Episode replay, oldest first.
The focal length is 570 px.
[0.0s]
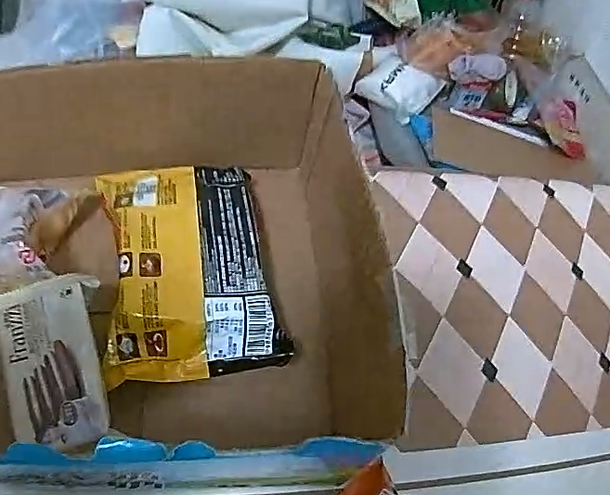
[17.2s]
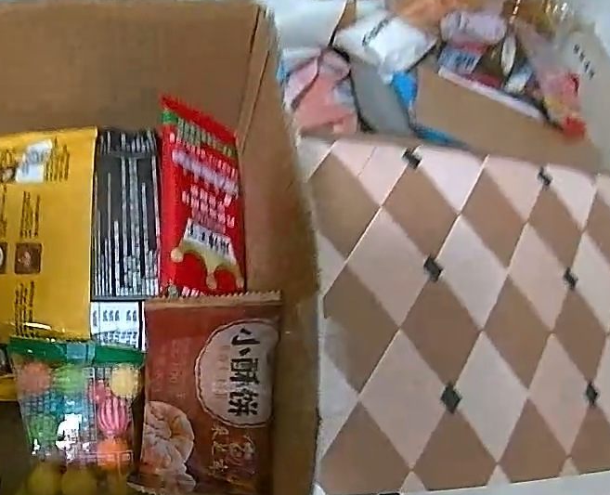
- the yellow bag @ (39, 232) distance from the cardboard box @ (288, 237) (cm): 12.3
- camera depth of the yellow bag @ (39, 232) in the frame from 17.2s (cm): 26.2
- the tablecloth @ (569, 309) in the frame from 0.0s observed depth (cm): 43.8
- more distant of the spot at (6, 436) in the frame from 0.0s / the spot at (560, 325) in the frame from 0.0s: spot at (560, 325) in the frame from 0.0s
